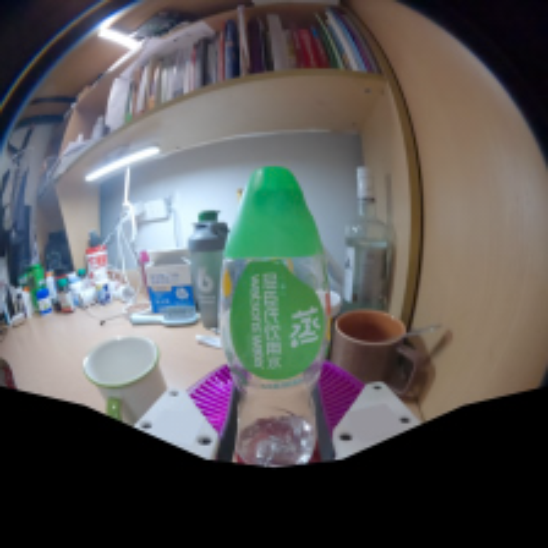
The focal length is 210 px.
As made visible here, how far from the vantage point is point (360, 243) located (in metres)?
0.32

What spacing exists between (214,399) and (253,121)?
50.0cm

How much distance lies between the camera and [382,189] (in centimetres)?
34.2

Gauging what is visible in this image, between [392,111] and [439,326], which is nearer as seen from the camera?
[439,326]

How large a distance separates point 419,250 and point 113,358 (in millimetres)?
432

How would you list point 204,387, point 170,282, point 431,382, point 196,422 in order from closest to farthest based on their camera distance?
point 196,422 < point 204,387 < point 431,382 < point 170,282

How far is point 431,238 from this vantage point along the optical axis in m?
0.22

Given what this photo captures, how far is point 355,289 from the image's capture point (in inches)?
13.05

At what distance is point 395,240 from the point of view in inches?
11.92

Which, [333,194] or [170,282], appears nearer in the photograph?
[170,282]

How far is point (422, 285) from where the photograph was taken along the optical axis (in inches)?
9.72

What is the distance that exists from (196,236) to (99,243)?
563 millimetres

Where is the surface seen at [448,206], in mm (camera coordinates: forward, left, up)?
(168, -195, 74)

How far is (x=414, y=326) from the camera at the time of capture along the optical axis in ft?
0.85

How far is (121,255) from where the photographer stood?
0.66 m

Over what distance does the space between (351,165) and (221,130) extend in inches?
15.93

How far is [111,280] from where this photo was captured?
561mm

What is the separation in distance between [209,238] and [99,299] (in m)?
0.47

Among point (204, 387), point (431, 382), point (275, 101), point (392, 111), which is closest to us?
point (204, 387)

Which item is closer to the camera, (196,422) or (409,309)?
(196,422)

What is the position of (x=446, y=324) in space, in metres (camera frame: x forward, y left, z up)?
(0.175, -0.193, -0.057)

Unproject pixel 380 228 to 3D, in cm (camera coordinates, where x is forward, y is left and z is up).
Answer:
(31.4, -17.3, 7.2)

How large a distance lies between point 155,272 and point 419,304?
545mm
